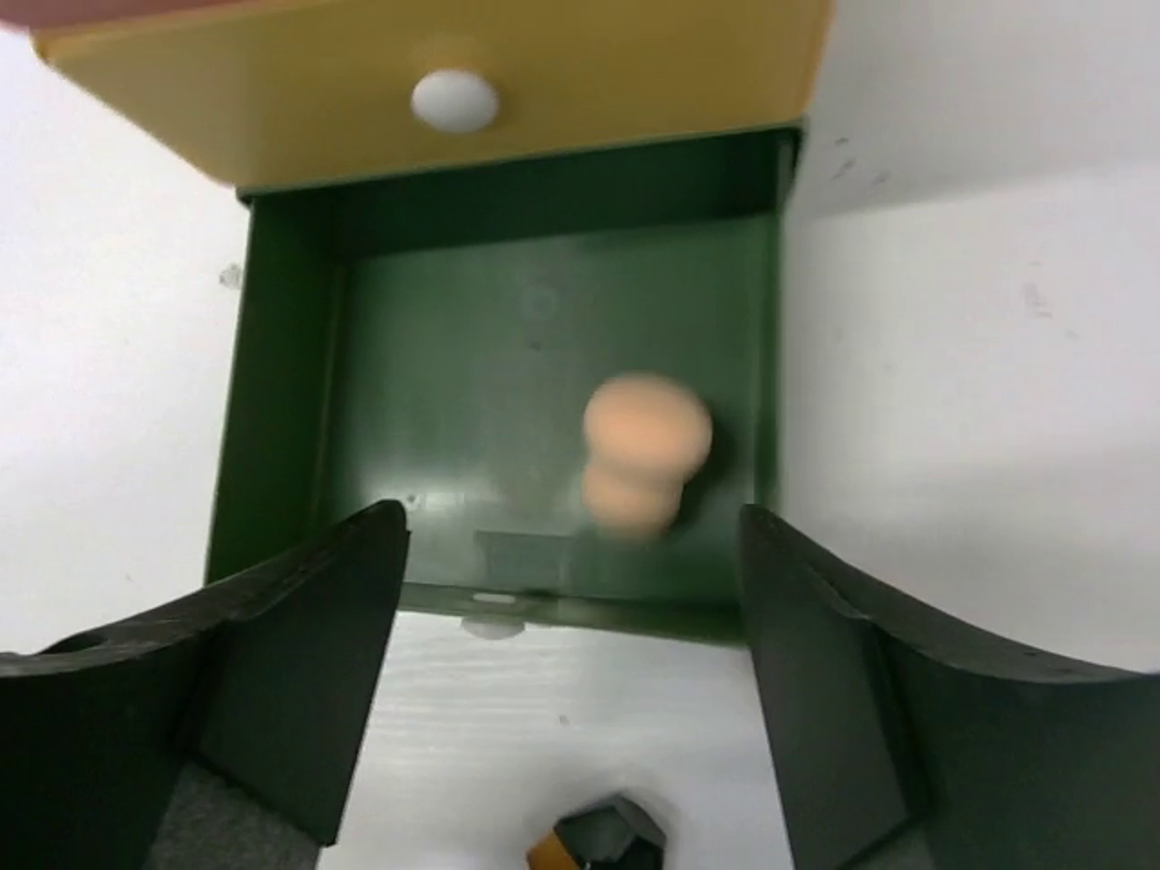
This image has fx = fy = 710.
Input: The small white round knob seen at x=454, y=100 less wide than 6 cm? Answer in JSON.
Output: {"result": true}
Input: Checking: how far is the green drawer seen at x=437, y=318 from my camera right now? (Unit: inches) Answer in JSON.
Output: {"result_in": 11.5}
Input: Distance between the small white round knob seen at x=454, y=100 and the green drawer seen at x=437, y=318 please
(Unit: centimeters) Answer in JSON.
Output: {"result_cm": 12.2}
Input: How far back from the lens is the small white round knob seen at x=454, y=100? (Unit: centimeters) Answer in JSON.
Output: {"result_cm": 18.0}
